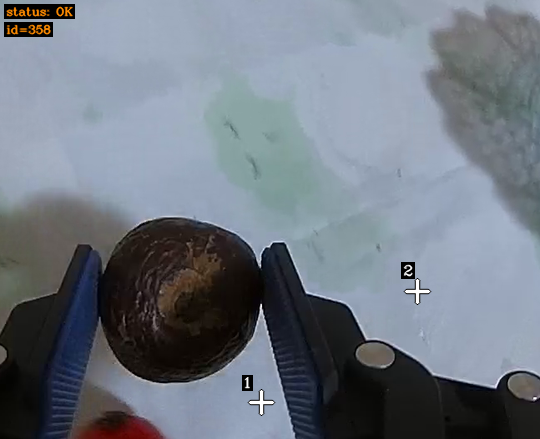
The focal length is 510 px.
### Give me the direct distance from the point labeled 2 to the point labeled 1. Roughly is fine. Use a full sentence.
Taking depth into account, the point labeled 2 and the point labeled 1 are 77 mm apart.

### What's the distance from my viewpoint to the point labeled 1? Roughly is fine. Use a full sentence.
In this image, the depth of the point labeled 1 is roughly 168 mm.

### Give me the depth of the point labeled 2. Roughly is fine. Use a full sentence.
The distance between the lens and the point labeled 2 is 202 mm.

